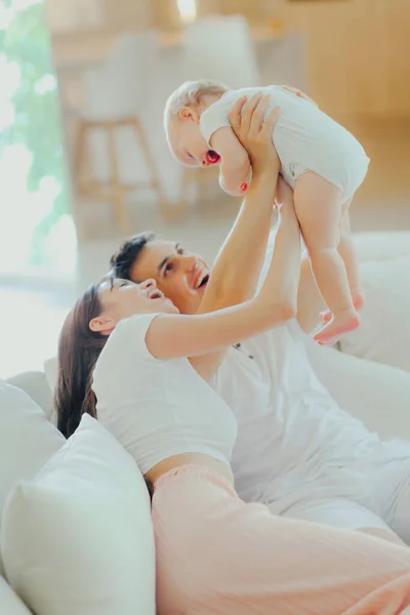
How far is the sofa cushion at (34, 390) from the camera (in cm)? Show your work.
Opposite edges: (7, 379), (51, 419)
Real span ≈ 15.9 cm
Apparent span = sqrt((51 - 7)^2 + (419 - 379)^2) = 59 px
Focal length ≈ 1370 px
Depth = focal length * real span / apparent span = 1370 * 15.9 / 59 = 369.2 cm
